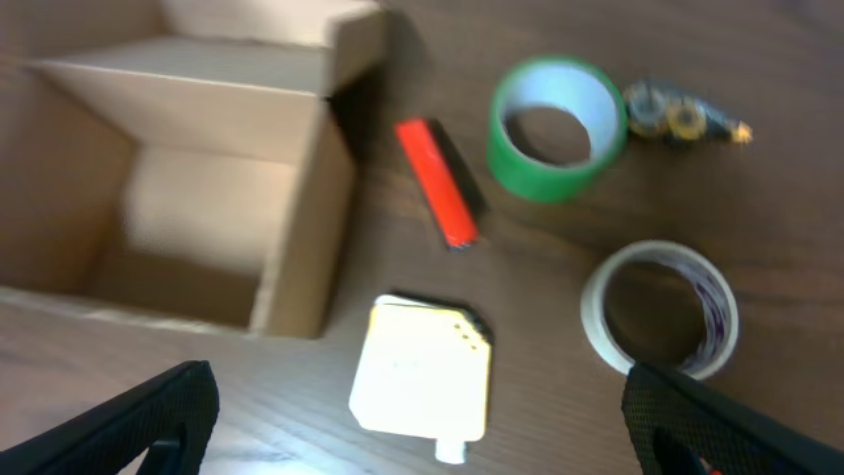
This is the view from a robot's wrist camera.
To set a cup down right next to the box near x=177, y=166, which side of the image should it go on, right or left?
Answer:
Left
If the box near x=177, y=166 gets towed away from the middle of the image, which side goes last, right or left?
Answer:
Right
